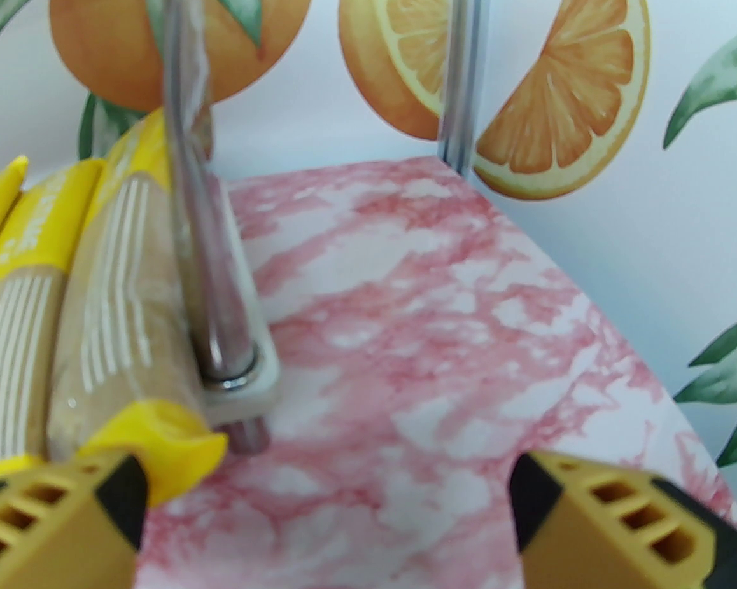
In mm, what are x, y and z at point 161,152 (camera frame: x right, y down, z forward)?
(-108, -75, 196)

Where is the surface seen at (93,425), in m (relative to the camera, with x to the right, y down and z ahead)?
(-0.073, 0.036, 0.092)

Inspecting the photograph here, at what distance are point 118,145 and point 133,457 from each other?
0.814 ft

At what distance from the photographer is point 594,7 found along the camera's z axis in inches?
9.91

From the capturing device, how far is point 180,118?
8.7cm

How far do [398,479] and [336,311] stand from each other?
0.124 meters

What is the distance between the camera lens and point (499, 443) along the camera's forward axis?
21.4cm

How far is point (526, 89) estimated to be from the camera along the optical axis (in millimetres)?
378

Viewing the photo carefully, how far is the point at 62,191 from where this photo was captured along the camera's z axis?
0.210 m

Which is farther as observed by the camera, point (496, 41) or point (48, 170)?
point (496, 41)

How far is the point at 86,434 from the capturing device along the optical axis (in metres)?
0.093

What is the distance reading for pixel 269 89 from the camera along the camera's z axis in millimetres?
390

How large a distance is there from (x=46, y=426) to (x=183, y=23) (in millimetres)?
130

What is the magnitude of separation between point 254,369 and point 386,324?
0.427 ft

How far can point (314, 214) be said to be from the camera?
372 mm

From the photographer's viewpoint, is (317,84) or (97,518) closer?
(97,518)

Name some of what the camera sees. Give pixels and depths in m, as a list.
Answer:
- yellow packs (105,329): 0.106 m

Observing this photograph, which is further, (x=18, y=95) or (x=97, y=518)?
(x=18, y=95)
